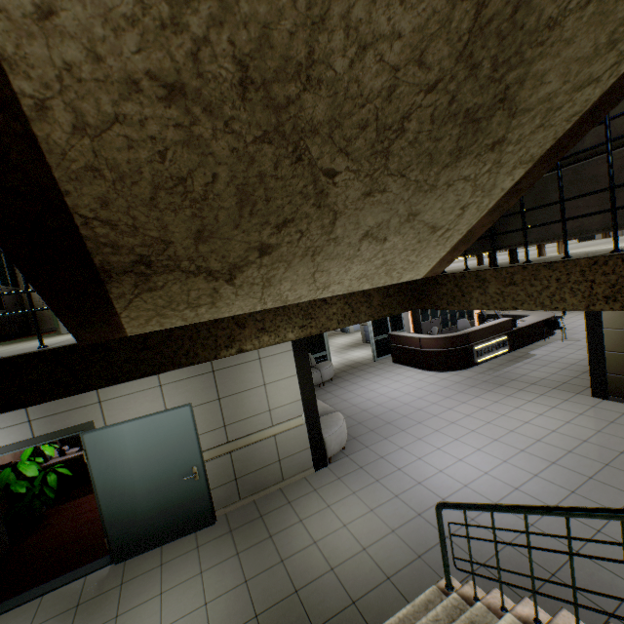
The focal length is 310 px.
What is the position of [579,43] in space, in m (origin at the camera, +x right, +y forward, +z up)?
(1.01, 1.18, 1.01)

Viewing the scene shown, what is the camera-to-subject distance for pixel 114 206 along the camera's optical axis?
3.44ft

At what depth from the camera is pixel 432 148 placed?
1374 mm

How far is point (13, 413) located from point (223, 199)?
5.02 m

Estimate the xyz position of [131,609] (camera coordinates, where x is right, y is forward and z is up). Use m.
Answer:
(-2.25, 3.89, -3.71)

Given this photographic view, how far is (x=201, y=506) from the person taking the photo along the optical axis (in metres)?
5.00

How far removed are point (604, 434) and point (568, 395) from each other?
1.80 m

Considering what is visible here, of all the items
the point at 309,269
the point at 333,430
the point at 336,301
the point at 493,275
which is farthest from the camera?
the point at 333,430

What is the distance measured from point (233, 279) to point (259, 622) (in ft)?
13.3

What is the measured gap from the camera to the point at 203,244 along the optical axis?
1360mm

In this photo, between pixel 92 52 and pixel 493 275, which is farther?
pixel 493 275

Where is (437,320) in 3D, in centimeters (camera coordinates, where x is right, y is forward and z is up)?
(543, 1352, -36)

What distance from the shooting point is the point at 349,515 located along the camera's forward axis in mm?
4816

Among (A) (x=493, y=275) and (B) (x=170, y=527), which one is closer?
(A) (x=493, y=275)

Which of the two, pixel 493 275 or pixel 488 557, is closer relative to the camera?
pixel 493 275

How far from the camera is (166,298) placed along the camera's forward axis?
160cm

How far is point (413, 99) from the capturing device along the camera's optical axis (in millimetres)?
1122

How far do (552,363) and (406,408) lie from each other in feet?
16.7

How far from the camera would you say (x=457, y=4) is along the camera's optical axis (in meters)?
0.90

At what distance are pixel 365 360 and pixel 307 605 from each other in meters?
9.99

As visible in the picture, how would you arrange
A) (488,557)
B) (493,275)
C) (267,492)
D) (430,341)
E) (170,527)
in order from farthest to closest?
(430,341)
(267,492)
(170,527)
(488,557)
(493,275)

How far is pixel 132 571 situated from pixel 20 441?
2.40m

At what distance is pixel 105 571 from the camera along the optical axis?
4535mm
